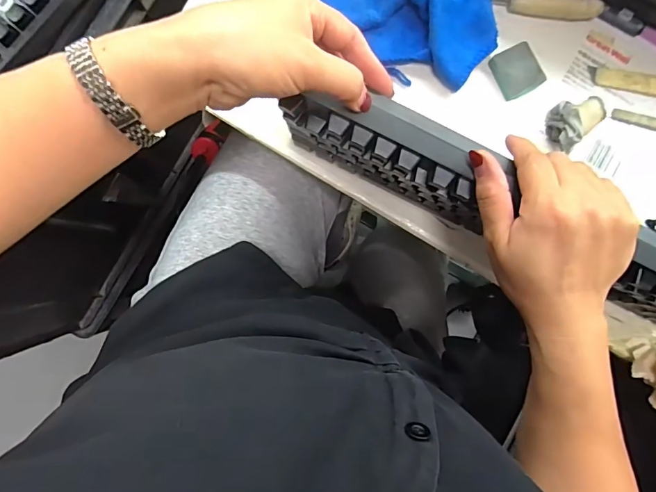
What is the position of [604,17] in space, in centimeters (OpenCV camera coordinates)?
(29.2, -24.1, 42.5)

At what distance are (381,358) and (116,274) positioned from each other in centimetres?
60.0

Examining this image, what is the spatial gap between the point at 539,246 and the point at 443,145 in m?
0.09

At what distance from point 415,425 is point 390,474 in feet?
0.12

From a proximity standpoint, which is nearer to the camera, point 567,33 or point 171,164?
point 567,33

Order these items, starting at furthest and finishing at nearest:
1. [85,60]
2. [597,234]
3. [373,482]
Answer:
[597,234] → [85,60] → [373,482]

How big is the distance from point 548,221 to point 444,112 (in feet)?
0.67

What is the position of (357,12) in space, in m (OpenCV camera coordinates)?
(0.030, -0.230, 0.408)

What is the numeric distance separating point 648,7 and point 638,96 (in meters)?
0.09

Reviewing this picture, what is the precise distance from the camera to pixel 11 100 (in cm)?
20.9

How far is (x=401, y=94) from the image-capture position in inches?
16.59

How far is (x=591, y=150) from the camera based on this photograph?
1.402ft

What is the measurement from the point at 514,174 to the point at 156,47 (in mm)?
234

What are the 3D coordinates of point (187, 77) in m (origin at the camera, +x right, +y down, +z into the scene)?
(-0.075, -0.091, 0.227)

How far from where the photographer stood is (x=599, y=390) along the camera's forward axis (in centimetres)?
28.5

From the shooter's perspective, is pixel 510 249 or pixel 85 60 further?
pixel 510 249

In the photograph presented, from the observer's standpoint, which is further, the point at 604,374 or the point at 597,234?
the point at 604,374

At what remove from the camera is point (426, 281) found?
640 mm

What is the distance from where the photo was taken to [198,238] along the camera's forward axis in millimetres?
469

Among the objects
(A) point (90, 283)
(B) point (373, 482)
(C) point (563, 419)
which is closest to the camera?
(B) point (373, 482)

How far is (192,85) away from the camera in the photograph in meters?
0.23

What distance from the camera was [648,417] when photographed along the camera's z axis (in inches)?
16.42

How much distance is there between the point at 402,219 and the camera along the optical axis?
43.6cm
